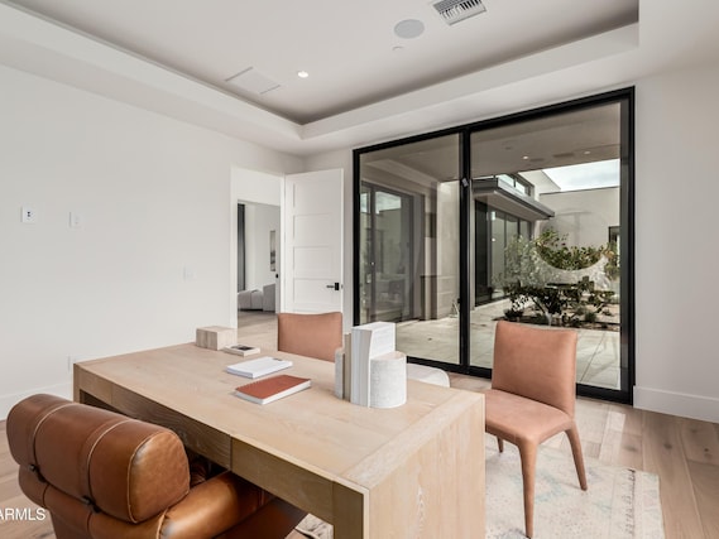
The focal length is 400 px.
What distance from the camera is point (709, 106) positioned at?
281 cm

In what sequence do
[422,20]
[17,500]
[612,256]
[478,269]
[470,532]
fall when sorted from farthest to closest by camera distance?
[478,269] > [612,256] > [422,20] > [17,500] > [470,532]

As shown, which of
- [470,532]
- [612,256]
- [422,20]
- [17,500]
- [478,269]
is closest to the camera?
[470,532]

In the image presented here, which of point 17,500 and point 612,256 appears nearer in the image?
point 17,500

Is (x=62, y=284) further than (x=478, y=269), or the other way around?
(x=478, y=269)

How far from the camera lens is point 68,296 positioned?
318cm

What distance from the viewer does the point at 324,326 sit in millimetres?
2505

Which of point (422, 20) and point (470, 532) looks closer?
point (470, 532)

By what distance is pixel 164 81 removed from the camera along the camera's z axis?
10.4 feet

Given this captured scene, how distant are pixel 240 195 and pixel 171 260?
3.66 metres

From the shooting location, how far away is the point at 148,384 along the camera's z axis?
1.53m

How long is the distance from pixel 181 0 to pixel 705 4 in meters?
3.01

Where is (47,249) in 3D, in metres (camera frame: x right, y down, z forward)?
(-2.40, -0.16, 3.06)

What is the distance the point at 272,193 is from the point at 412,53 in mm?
5139

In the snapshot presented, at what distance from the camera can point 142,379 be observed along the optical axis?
62.4 inches

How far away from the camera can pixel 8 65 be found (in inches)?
110

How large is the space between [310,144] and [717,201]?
12.2ft

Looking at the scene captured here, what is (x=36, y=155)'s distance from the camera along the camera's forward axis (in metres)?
2.99

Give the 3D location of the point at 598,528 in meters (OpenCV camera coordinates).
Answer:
(1.02, 1.10, 1.70)

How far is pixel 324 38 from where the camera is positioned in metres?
2.91

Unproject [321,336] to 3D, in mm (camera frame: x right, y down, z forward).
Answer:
(-237, 419, 2494)

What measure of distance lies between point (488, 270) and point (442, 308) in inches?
24.7

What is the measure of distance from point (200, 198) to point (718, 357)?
4552 mm
